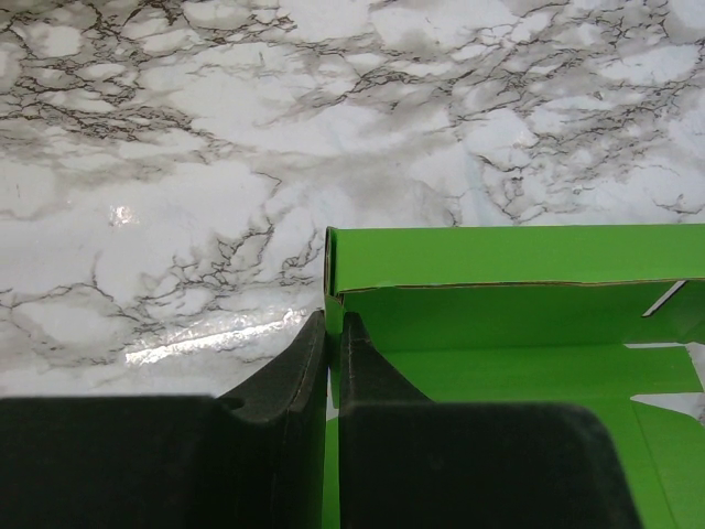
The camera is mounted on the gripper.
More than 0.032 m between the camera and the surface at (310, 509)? yep
